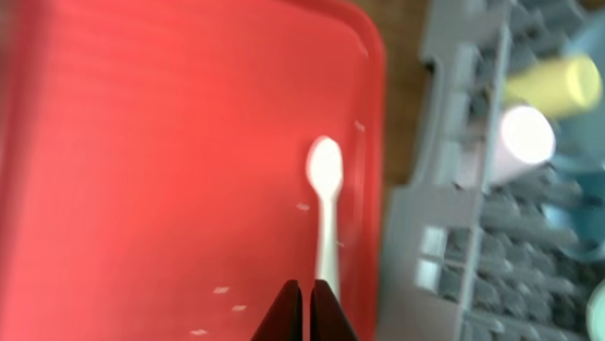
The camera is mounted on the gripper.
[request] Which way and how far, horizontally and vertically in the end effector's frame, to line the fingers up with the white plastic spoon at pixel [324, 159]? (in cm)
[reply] In the gripper's own frame, pointing the fingers straight at the white plastic spoon at pixel [324, 159] calls for a shift of 1.4 cm right and 6.0 cm down.
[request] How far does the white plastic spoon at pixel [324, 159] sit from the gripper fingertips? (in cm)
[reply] The Euclidean distance from the gripper fingertips to the white plastic spoon at pixel [324, 159] is 23.4 cm.
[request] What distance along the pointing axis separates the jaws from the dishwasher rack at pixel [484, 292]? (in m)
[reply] The along-axis distance from the fingertips to the dishwasher rack at pixel [484, 292] works out to 0.227 m.
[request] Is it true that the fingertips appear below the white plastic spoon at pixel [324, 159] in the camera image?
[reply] Yes.
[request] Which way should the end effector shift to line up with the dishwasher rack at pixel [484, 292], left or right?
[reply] With the gripper as reference, the dishwasher rack at pixel [484, 292] sits to the right.
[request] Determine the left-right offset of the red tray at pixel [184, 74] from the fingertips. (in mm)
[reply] Compared with the fingertips, the red tray at pixel [184, 74] sits off to the side by 100 mm left.
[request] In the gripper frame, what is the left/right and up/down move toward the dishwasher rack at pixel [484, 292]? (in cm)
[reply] To line the gripper up with the dishwasher rack at pixel [484, 292] in its own frame, it should move 19.9 cm right and 22.6 cm down.
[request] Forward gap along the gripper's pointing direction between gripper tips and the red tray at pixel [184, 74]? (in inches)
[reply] The forward distance from the fingertips along the tool axis to the red tray at pixel [184, 74] is 8.5 in.
